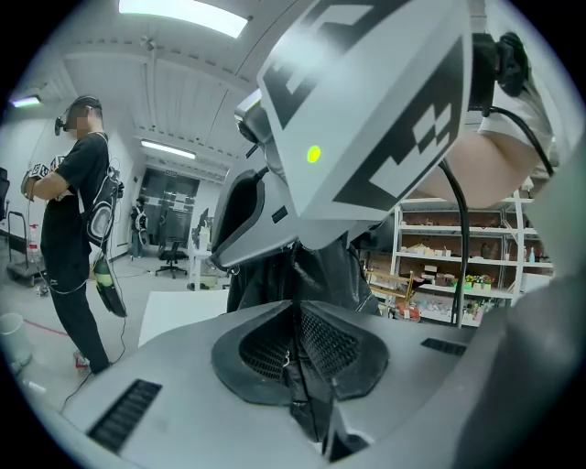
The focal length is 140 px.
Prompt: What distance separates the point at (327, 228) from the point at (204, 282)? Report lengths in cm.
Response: about 266.9cm

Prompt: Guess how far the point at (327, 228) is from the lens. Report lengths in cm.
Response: about 8.1cm

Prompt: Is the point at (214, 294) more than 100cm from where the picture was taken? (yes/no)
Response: no

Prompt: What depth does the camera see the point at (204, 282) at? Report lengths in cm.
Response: about 206.4cm

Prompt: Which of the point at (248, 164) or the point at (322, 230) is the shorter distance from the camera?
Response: the point at (322, 230)

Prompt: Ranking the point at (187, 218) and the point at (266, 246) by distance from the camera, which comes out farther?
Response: the point at (187, 218)

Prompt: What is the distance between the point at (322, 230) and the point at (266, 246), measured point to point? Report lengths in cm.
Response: about 4.5cm

